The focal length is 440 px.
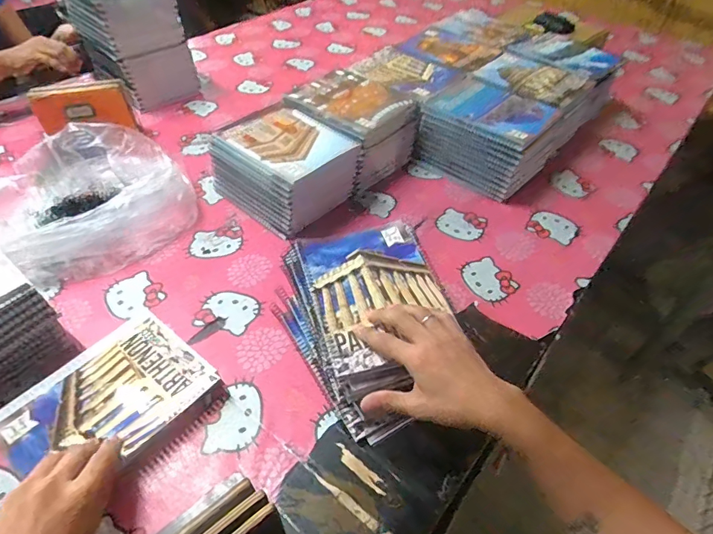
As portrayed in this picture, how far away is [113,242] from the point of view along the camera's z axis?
0.657m

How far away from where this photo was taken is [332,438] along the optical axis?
496mm

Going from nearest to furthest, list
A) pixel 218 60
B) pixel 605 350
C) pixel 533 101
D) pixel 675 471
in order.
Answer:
1. pixel 533 101
2. pixel 218 60
3. pixel 675 471
4. pixel 605 350

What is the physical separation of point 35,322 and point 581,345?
5.819 ft

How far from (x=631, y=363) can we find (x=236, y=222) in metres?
1.569

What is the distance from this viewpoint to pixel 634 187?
2.786ft

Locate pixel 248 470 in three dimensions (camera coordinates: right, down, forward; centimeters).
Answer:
(-11.5, 21.7, 46.9)

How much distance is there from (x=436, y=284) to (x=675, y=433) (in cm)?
163.7

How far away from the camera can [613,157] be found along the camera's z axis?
3.109ft

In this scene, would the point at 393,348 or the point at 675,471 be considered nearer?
the point at 393,348

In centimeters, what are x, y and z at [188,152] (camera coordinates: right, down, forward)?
(-33.2, -22.6, 87.0)

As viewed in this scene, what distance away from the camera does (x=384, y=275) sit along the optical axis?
54.0cm

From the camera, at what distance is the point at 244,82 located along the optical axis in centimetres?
110.1

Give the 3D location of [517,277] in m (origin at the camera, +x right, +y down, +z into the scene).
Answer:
(0.245, 0.016, 0.669)

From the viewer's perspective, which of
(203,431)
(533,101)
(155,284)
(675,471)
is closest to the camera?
(203,431)

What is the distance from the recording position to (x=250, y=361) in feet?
1.846

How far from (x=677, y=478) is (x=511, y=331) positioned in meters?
1.357

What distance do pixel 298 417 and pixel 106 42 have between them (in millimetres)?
855

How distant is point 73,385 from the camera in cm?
50.9

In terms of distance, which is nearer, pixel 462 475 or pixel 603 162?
pixel 462 475

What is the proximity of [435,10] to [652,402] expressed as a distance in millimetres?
1630

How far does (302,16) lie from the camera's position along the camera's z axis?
1.438m

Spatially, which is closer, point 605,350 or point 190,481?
point 190,481
